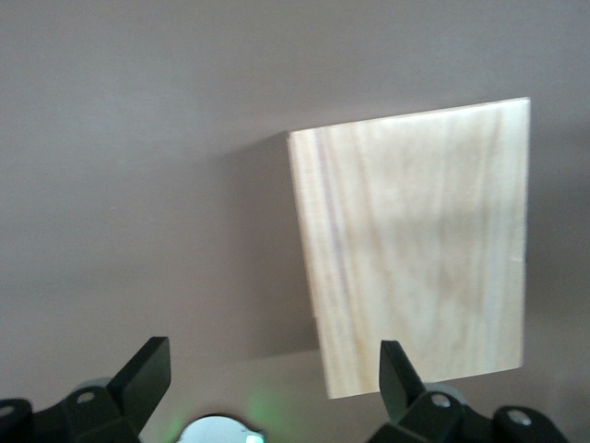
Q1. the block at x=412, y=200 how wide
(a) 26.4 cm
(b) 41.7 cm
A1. a

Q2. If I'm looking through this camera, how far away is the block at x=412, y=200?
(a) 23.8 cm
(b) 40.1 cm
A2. b

